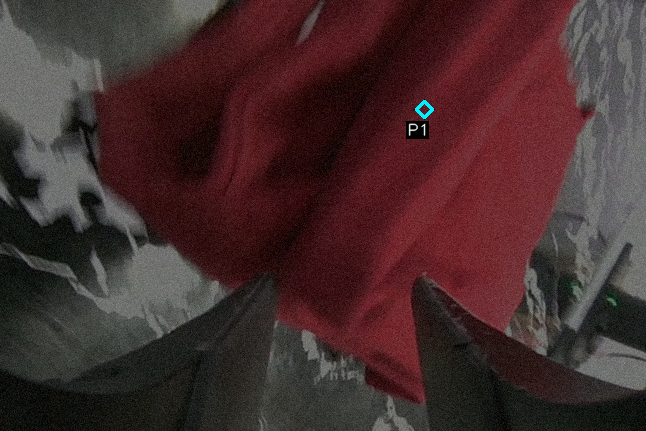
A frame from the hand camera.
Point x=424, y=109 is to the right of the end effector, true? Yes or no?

Yes

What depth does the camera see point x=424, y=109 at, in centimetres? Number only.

17.3

